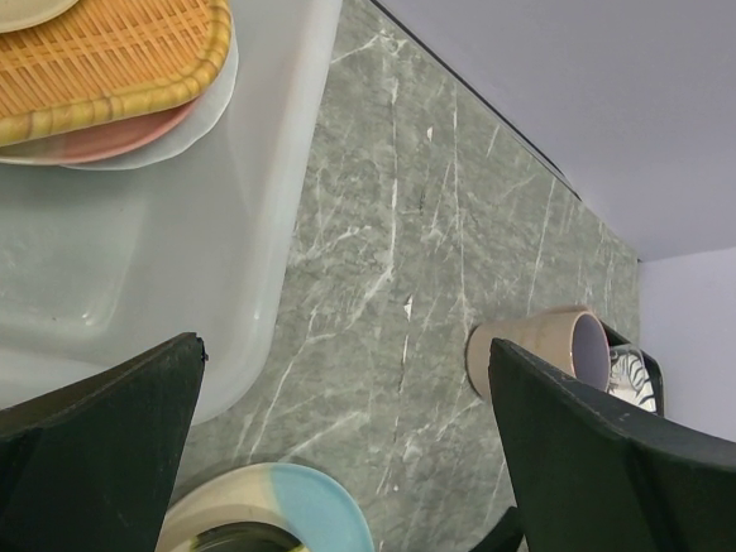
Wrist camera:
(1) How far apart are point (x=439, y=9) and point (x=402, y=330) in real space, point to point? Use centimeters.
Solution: 34
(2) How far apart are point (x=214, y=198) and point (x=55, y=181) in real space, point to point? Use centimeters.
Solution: 9
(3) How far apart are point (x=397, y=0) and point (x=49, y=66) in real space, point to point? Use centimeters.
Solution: 39
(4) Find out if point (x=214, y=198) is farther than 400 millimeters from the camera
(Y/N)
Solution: N
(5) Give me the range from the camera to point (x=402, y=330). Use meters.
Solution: 0.46
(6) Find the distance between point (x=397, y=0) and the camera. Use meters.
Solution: 0.51
